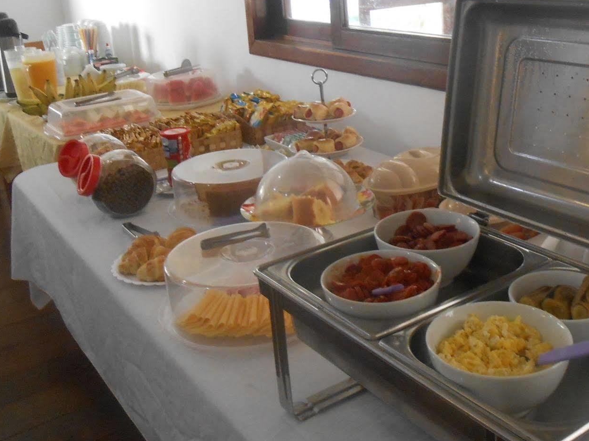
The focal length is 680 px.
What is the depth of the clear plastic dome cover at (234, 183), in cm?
130.7
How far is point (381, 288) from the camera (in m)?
0.670
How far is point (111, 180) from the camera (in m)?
1.314
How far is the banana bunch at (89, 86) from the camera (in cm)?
217.8
